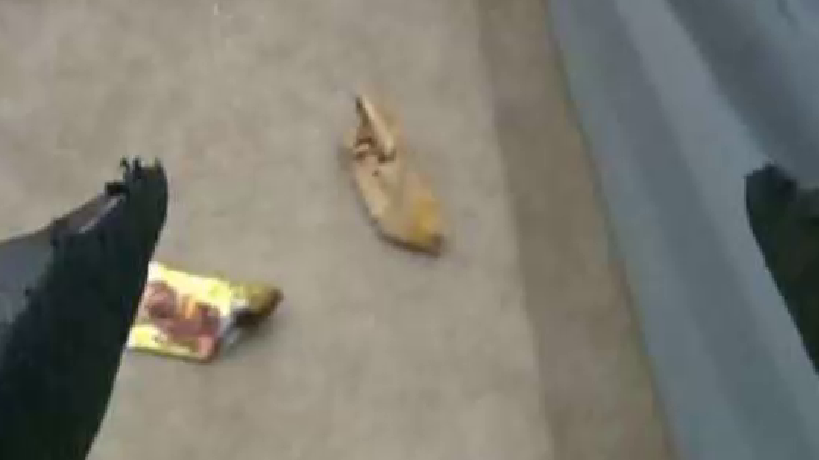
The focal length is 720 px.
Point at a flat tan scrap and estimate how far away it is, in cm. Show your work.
Pixel: (390, 185)
Opposite edges: (355, 126), (429, 254)
Apparent size = √((429 − 355)² + (254 − 126)²) = 148 px
True size ≈ 16.3 cm
Depth = focal length × true size ÷ apparent size = 720 × 16.3 ÷ 148 = 79.3 cm
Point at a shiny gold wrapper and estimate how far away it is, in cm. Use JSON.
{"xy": [198, 315], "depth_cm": 68.5}
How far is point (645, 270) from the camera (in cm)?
73.0
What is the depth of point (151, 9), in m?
1.101
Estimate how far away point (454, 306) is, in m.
0.753
